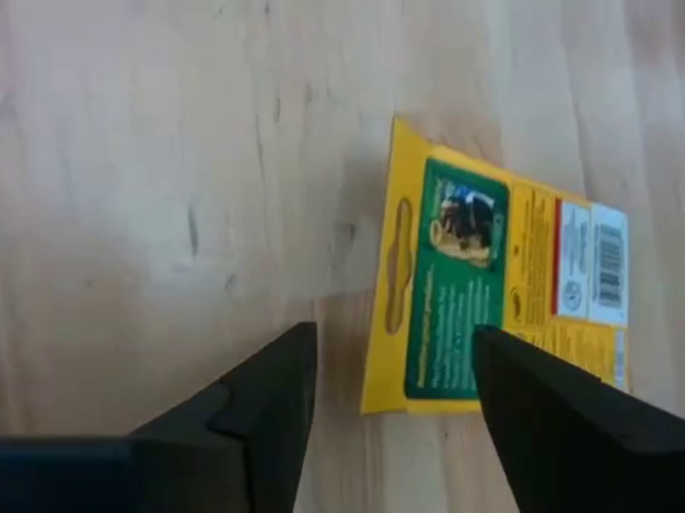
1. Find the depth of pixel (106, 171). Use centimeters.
9.7 cm
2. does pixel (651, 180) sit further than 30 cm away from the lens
No
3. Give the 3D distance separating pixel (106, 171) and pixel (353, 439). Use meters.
0.086 m
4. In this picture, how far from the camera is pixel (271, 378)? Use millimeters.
76 mm
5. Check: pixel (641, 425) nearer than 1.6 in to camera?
No
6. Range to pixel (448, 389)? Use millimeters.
118 mm
